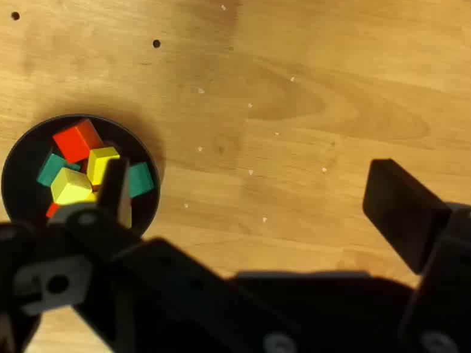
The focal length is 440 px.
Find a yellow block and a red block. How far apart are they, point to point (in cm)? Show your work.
Yellow block: pixel (94, 161), depth ≈ 47.1 cm
Red block: pixel (78, 140), depth ≈ 48.1 cm
Difference in the image plane ≈ 3.0 cm
Depth difference = 48.1 - 47.1 = 1.0 cm
Distance = √(difference in the image plane² + depth difference²) = √(3.0² + 1.0²) = 3.2 cm
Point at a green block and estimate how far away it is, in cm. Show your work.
Pixel: (140, 177)
Edges: (133, 164), (143, 194)
Size in pixels = √((143 - 133)² + (194 - 164)²) = 32 px
Actual size ≈ 3.6 cm
Distance = focal length · actual size / size in pixels = 440 · 3.6 / 32 = 49.5 cm
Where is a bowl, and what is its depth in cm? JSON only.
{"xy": [28, 197], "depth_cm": 52.7}
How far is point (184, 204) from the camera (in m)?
0.566
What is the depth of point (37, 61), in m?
0.507
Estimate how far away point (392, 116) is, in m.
0.551
